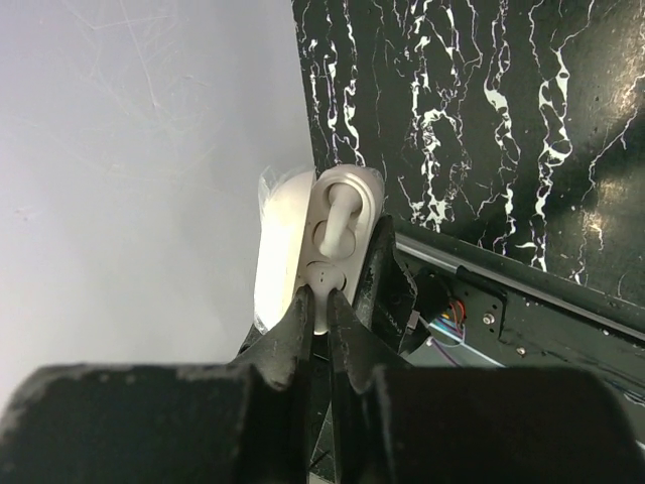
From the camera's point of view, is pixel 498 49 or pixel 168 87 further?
pixel 168 87

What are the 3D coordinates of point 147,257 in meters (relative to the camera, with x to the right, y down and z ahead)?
(-0.272, 0.017, 0.599)

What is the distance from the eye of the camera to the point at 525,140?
382 mm

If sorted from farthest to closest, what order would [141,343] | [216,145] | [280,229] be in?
[141,343]
[216,145]
[280,229]

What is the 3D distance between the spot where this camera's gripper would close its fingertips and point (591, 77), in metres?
0.32

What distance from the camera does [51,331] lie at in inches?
21.62

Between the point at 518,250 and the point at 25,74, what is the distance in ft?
1.92

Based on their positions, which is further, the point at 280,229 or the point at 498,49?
the point at 498,49

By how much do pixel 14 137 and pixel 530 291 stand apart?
2.038 feet

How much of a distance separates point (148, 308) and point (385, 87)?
1.595 feet

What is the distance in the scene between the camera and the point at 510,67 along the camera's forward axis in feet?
1.20

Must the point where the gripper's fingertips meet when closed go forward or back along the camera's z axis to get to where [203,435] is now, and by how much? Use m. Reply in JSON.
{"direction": "back", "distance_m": 0.112}

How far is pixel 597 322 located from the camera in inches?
15.97

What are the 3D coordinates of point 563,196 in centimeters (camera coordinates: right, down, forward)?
(22.8, -4.8, 37.6)

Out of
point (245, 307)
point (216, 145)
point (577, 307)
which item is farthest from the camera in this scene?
point (245, 307)

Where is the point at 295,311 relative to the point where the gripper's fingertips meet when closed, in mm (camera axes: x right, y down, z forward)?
(-7, 0, -30)

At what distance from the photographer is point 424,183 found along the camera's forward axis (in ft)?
1.66

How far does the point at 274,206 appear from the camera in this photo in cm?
12.8

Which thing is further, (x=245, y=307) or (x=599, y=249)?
(x=245, y=307)

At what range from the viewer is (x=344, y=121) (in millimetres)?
572

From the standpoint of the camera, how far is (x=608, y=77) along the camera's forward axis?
0.31 m

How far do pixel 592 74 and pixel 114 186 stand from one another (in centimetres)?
55.1

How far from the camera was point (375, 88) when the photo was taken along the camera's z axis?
1.643 feet

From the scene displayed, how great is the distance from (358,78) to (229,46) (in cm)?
19.7

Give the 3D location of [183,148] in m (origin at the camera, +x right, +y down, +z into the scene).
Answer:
(-0.208, -0.142, 0.573)

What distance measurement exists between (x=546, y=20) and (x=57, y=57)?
50.6 centimetres

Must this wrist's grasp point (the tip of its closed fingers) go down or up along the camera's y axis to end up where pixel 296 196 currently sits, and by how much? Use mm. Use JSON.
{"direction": "up", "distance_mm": 35}
